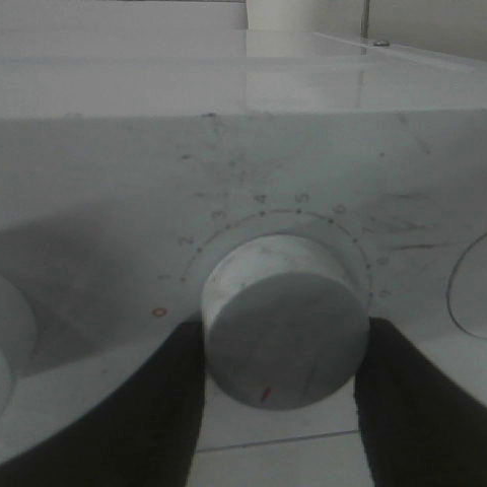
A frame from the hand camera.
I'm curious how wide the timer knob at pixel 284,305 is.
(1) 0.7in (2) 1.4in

2

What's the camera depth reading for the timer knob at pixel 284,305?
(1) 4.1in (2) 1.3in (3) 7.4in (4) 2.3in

1

